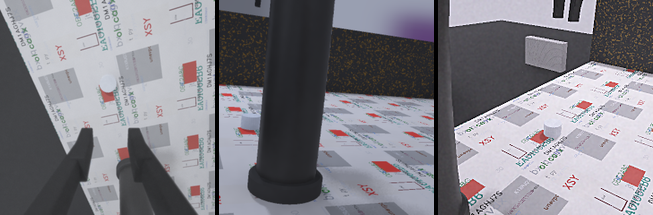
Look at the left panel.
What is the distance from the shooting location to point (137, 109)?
1.143 ft

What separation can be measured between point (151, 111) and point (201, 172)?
0.260 metres

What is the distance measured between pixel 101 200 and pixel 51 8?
1.859 feet

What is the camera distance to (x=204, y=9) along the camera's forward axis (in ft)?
0.867

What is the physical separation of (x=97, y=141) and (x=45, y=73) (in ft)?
0.726

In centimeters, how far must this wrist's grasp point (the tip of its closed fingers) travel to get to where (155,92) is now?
25.1

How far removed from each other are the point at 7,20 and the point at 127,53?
0.258 m

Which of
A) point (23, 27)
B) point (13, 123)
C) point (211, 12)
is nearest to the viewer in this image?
point (211, 12)

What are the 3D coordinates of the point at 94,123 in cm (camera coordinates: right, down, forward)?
(-3.3, 4.1, 37.0)

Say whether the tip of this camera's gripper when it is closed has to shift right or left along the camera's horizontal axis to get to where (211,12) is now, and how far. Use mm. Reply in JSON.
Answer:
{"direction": "right", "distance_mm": 196}

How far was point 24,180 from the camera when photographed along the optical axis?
4.644ft

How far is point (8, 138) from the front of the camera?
1226mm

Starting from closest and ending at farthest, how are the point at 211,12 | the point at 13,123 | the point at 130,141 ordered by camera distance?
the point at 130,141 → the point at 211,12 → the point at 13,123

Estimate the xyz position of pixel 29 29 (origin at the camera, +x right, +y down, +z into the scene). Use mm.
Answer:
(-164, -164, 293)

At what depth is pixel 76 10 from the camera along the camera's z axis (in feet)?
0.906

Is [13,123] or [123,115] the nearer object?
[123,115]

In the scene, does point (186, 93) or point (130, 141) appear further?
point (186, 93)

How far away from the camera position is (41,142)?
4.016ft

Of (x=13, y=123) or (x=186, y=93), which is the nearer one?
(x=186, y=93)

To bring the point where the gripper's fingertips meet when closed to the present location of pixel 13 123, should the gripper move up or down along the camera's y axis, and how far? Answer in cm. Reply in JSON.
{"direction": "down", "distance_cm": 11.2}

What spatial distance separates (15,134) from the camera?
3.956 feet

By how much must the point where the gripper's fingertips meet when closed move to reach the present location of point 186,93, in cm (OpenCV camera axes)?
(18.2, -5.7, 21.4)

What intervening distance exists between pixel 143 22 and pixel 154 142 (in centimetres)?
29.1

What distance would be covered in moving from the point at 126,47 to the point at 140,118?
0.173 m

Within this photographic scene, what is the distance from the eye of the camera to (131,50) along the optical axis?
0.298 m

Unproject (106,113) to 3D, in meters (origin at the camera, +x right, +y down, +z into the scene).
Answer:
(-0.003, 0.015, 0.358)

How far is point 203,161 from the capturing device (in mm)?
399
